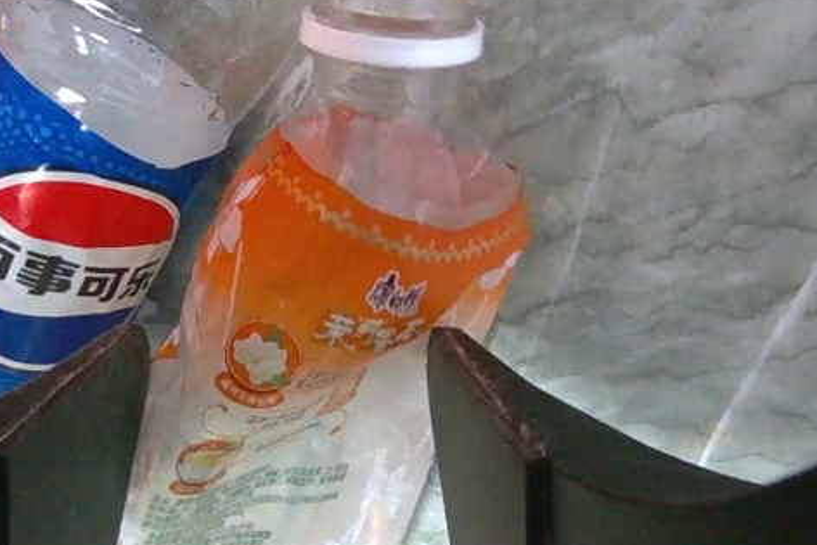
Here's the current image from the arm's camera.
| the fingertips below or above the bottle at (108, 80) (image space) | Below |
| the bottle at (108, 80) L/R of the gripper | Left |
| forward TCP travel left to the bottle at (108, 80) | 0.030 metres |
